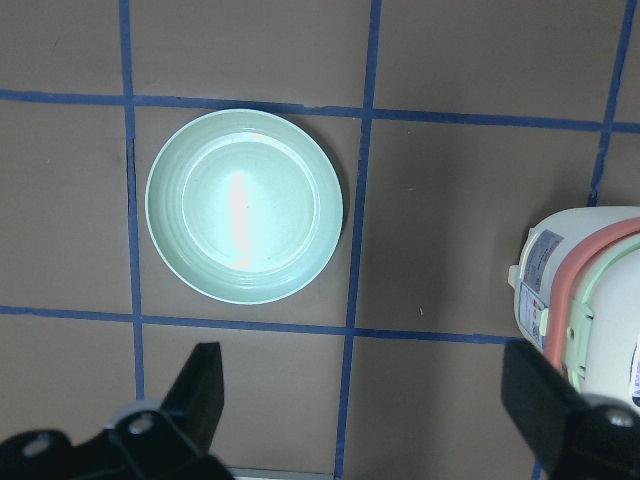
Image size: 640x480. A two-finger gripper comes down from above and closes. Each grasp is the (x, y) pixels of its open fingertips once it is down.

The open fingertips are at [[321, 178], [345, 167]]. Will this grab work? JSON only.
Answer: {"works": true}

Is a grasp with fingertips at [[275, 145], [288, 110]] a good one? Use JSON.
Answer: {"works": true}

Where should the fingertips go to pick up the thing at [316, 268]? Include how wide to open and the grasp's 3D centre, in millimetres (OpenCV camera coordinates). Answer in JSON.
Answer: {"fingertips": [[188, 113], [209, 147]], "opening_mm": 40, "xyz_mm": [-129, -112, 475]}

